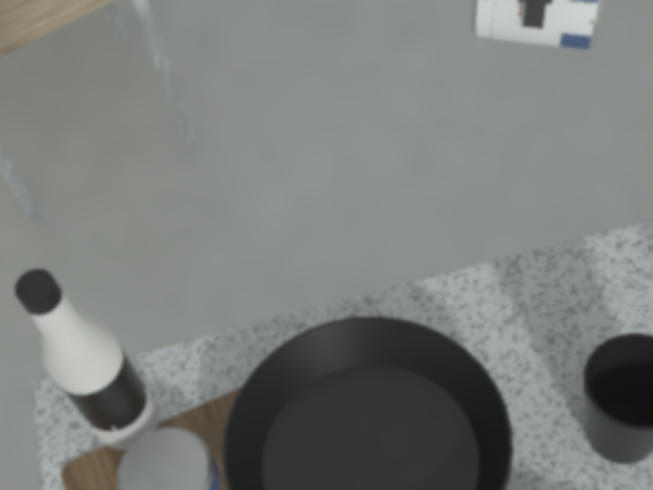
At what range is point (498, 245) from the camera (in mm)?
2004

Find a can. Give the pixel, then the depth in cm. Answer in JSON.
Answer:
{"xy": [169, 479], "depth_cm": 82.1}

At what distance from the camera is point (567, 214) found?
2.03 m

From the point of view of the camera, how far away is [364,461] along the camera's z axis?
843mm

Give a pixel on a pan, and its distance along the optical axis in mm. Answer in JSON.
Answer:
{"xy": [390, 465], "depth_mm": 839}

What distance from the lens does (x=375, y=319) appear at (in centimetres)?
87.5
